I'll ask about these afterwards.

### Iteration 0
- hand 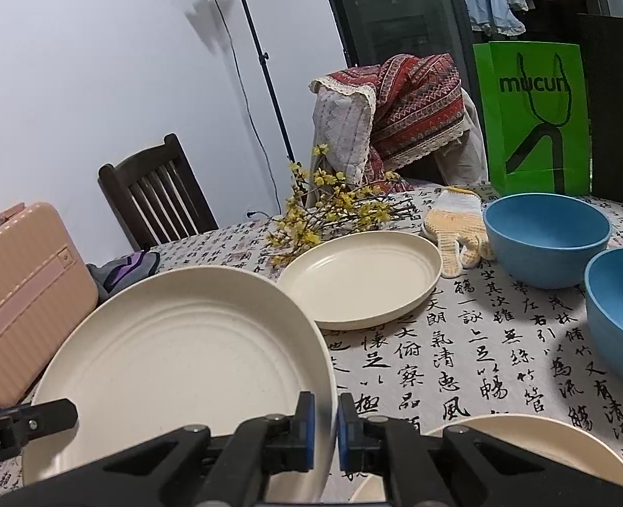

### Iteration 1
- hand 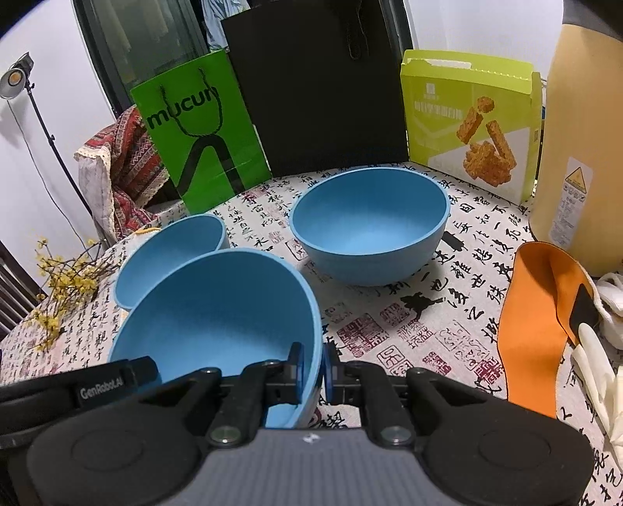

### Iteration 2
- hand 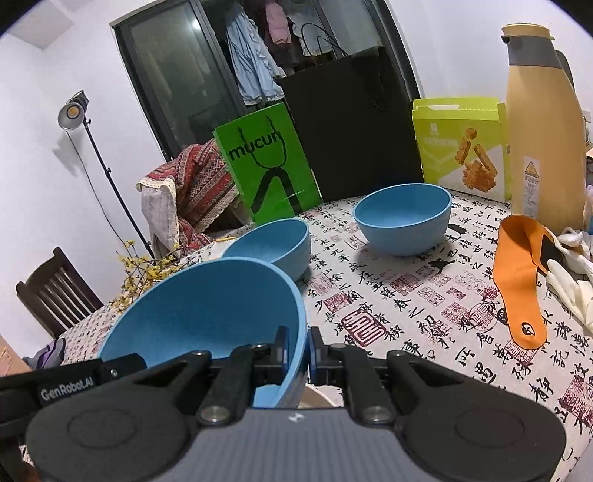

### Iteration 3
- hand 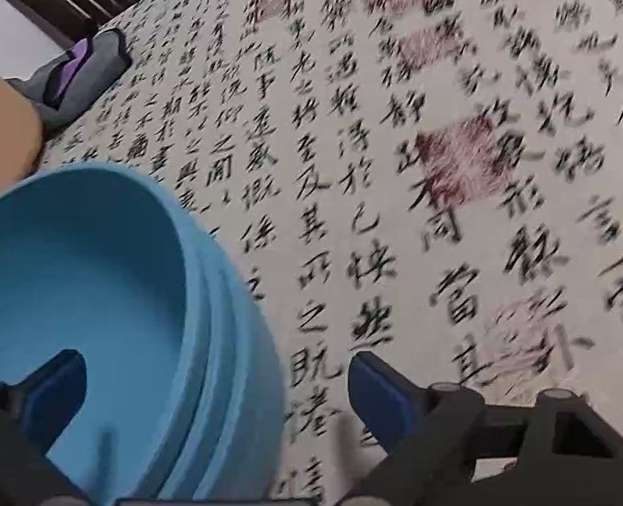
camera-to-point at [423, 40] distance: 29 cm.
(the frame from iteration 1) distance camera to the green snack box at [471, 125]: 31 cm.
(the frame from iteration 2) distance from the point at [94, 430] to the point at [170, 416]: 2 cm.
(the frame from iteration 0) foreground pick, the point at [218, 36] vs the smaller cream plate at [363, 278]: The smaller cream plate at [363, 278].
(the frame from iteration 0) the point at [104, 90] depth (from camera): 94 cm.
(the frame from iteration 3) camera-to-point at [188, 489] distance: 12 cm.
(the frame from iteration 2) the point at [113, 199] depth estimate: 151 cm.
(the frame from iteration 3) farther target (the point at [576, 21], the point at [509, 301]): The point at [576, 21].
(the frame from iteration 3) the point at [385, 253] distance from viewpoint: 23 cm.
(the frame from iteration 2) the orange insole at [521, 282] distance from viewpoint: 25 cm.
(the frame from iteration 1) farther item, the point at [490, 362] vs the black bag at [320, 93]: The black bag at [320, 93].
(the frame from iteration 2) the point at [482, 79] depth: 166 cm.
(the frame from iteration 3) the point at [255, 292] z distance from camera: 25 cm.
